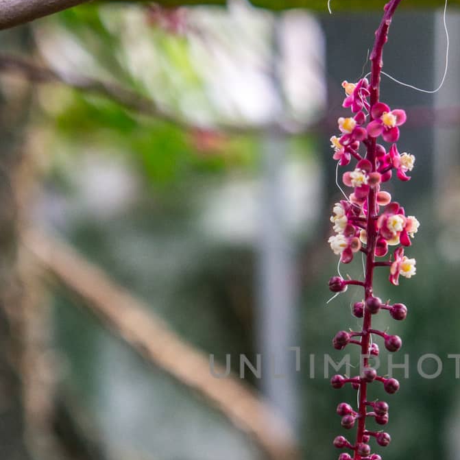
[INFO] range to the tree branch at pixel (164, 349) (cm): 66.0
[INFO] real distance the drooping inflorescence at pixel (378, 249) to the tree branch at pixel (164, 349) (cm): 39.9
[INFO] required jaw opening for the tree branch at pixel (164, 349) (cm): 1.9
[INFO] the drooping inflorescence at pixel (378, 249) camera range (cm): 27.5
